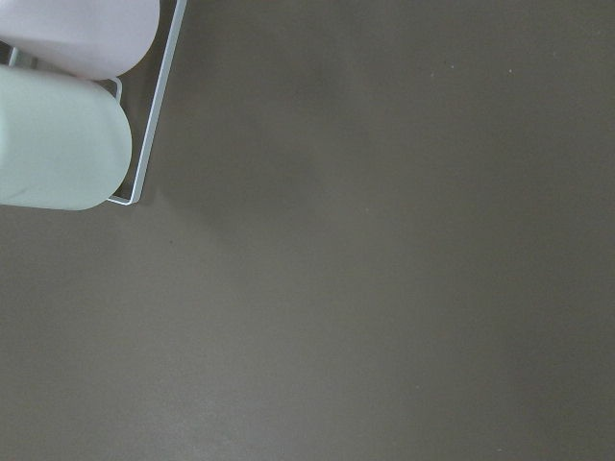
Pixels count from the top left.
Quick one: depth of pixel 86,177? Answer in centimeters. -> 22.8 cm.
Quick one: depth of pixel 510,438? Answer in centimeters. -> 37.2 cm.
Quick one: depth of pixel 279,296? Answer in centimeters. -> 35.6 cm.
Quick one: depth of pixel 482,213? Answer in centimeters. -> 34.0 cm.
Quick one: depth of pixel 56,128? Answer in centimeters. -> 20.2 cm.
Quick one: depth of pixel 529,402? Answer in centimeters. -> 36.7 cm.
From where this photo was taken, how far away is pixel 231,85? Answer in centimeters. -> 32.9 cm.
